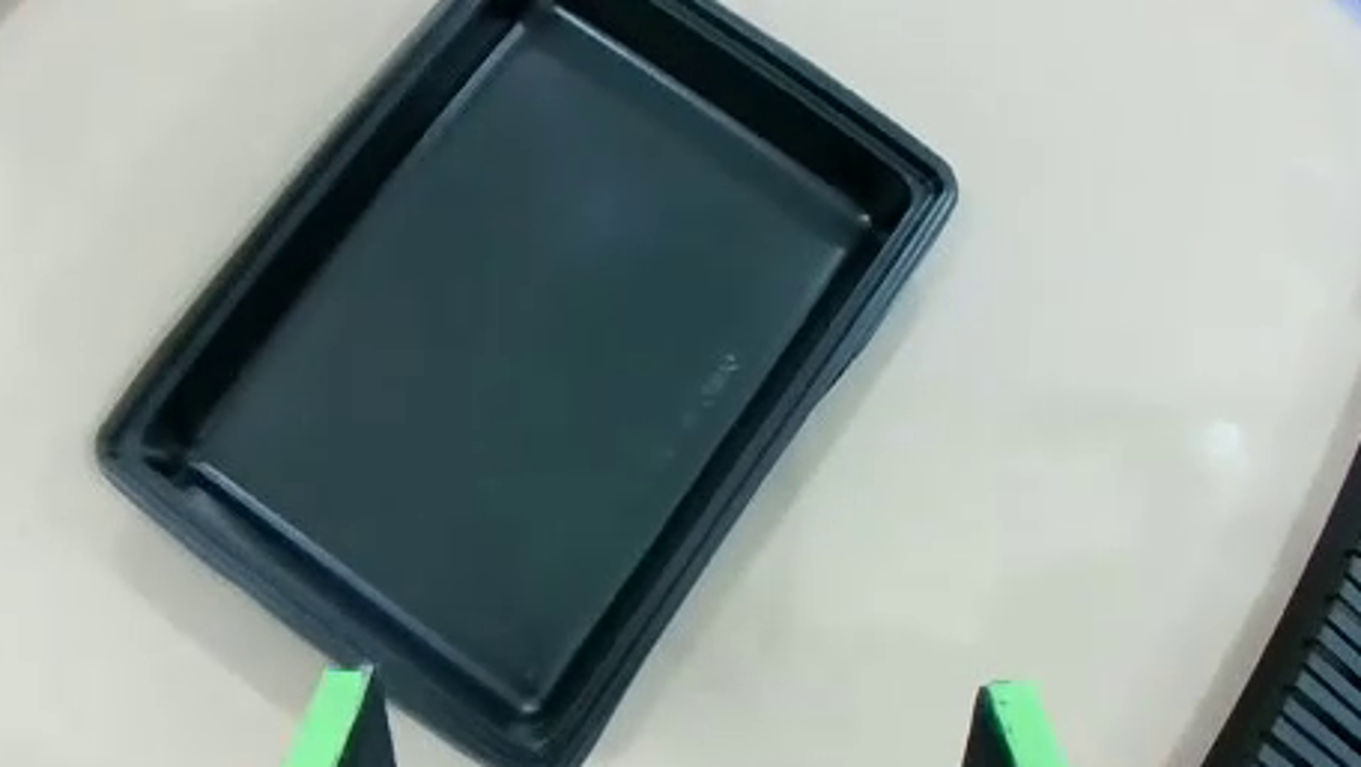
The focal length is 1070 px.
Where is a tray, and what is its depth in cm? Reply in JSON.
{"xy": [473, 404], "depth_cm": 27.3}
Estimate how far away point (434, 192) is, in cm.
27.9
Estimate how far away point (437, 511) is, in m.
0.268
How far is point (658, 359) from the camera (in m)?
0.280
